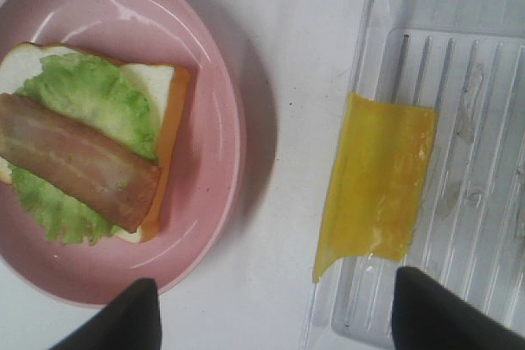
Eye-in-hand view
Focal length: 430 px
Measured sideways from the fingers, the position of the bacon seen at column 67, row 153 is 12.2 centimeters left.
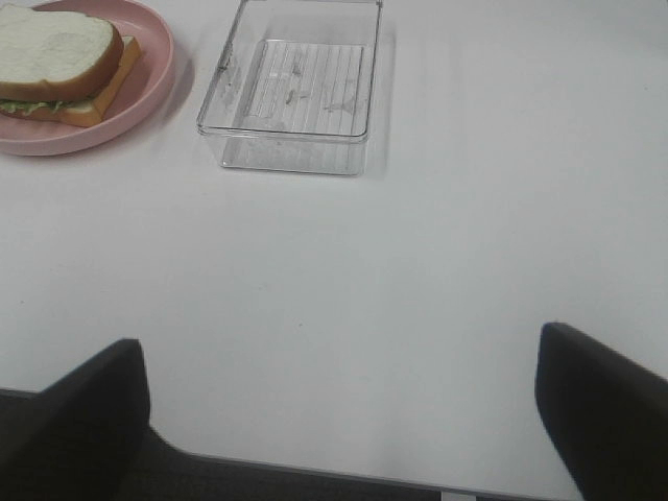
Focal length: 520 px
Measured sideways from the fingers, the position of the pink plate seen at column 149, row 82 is 16.5 centimeters left.
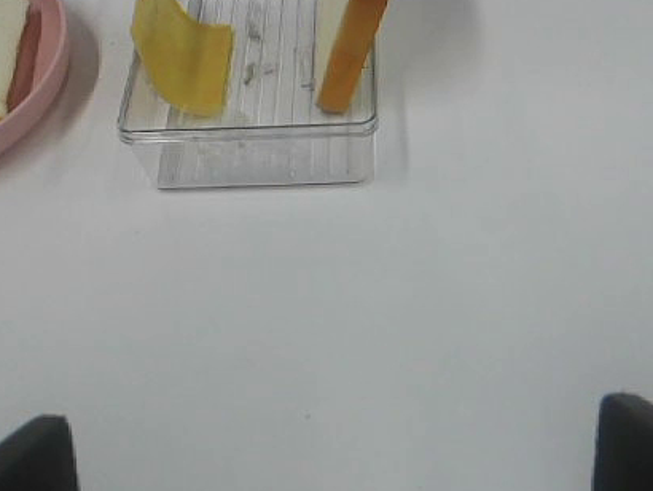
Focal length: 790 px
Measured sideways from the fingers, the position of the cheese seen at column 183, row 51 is 7.7 centimeters left.
